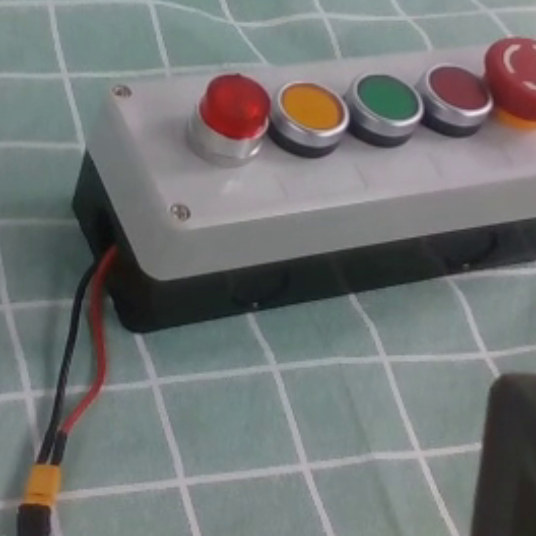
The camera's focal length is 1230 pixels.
Question: Does the button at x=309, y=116 need to move down or up in the image so that it reaches the yellow connector?
A. up
B. down
Answer: B

Question: To get the button over to the yellow connector, would it have to go right or left in the image?
A. right
B. left
Answer: B

Question: Is the button too wide to fit between gripper fingers that open to 4 centimetres?
A. No
B. Yes
Answer: A

